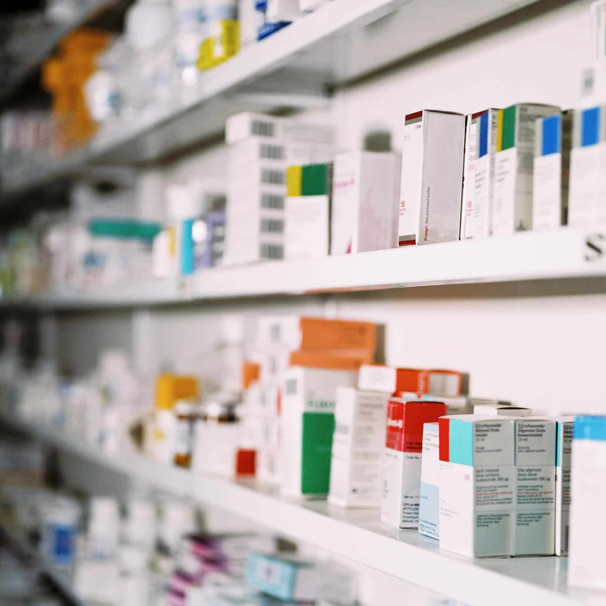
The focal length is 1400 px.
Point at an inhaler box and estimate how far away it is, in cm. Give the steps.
Position in the image: (476, 484)
Edge pixels: (474, 414), (477, 556)
Size in pixels = √((477 - 474)² + (556 - 414)²) = 142 px
Actual size ≈ 9.9 cm
Distance = focal length · actual size / size in pixels = 1400 · 9.9 / 142 = 97.6 cm
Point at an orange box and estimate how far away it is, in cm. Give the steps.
Position in the image: (337, 334)
Edge pixels: (301, 332), (376, 336)
Size in pixels = √((376 - 301)² + (336 - 332)²) = 75 px
Actual size ≈ 6.9 cm
Distance = focal length · actual size / size in pixels = 1400 · 6.9 / 75 = 128.8 cm
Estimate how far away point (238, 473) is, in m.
1.35
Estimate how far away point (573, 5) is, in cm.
112.1
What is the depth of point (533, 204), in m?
0.96
